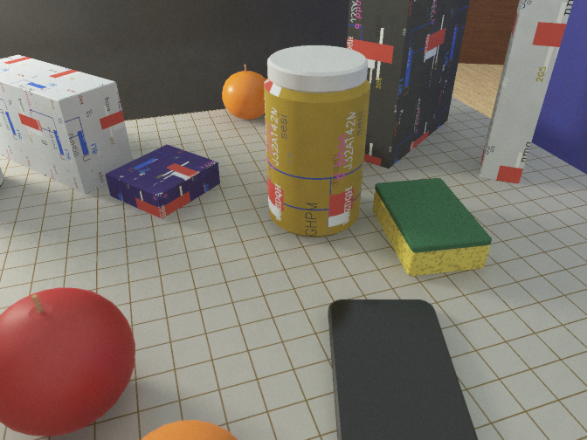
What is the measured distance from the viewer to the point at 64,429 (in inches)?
9.56

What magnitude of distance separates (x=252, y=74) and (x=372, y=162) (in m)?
0.198

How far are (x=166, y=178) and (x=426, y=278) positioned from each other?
250 millimetres

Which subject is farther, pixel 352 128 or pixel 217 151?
pixel 217 151

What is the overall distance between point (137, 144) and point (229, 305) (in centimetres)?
30.3

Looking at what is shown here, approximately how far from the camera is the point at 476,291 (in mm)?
360

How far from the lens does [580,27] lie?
2.162ft

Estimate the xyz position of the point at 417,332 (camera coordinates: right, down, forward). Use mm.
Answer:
(81, 74, 316)

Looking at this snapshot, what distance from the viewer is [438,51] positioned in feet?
1.706

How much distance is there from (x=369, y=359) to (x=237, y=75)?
1.390ft

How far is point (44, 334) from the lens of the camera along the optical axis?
234 mm

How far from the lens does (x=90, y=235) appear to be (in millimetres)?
421

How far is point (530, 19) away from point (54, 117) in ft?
1.407

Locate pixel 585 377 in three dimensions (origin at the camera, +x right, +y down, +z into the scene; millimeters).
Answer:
(180, 97, 296)

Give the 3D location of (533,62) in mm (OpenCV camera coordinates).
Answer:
(214, -141, 428)

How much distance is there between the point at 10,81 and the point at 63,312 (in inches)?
12.75

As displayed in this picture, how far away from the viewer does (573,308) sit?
0.345 m

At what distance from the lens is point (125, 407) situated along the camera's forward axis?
280 mm

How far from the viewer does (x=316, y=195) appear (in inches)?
15.21
